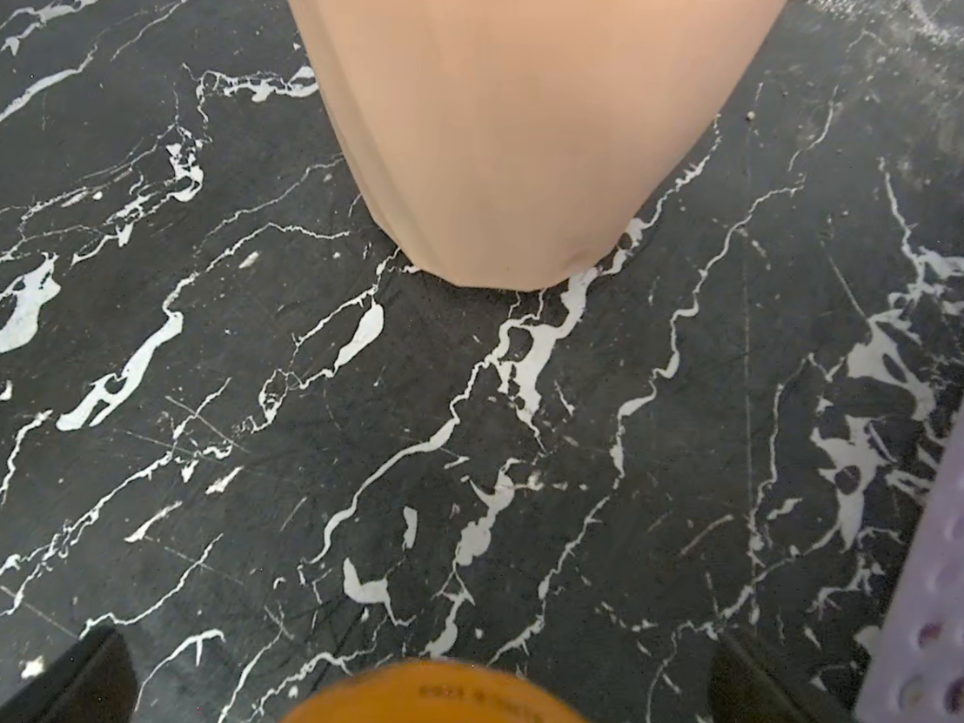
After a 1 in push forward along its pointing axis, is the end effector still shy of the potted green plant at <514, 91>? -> Yes
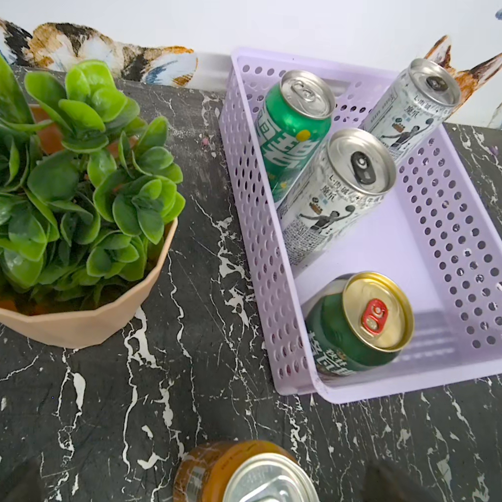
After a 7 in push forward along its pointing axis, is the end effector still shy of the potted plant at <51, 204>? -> No
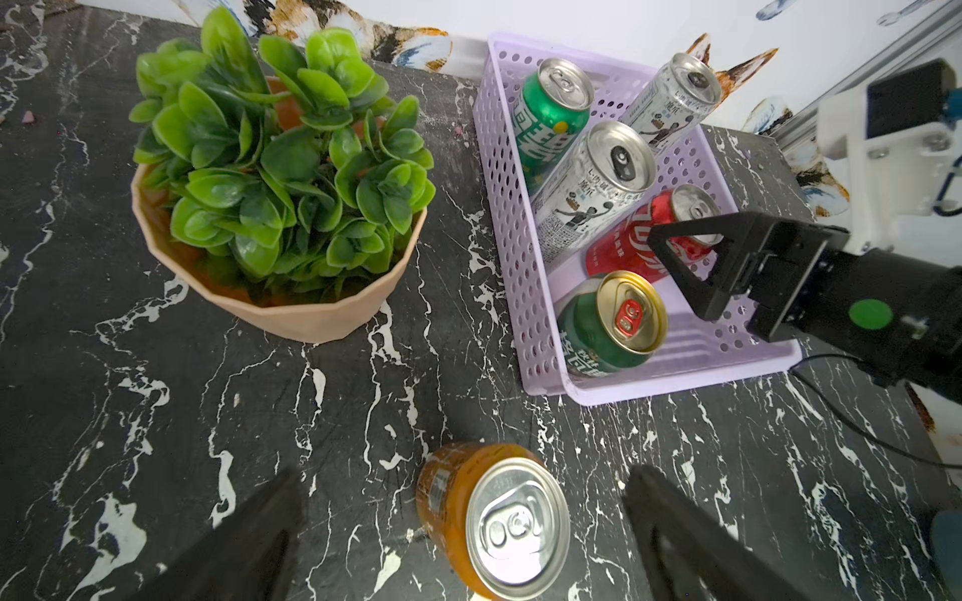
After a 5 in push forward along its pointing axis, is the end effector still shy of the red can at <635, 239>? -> Yes
